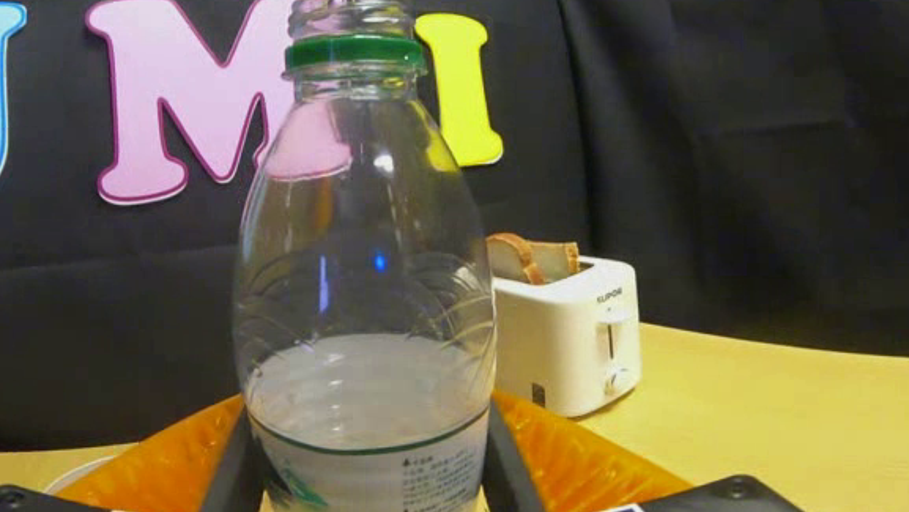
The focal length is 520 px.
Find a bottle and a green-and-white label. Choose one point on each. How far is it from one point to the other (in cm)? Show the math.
Bottle: pixel (361, 273), depth ≈ 9.8 cm
Green-and-white label: pixel (375, 506), depth ≈ 9.3 cm
Offset in the image plane ≈ 6.2 cm
Depth offset = 9.8 - 9.3 = 0.5 cm
Total distance = √(offset in the image plane² + depth offset²) = √(6.2² + 0.5²) = 6.2 cm
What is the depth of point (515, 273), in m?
0.520
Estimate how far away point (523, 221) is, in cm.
89.5
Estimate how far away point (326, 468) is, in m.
0.093
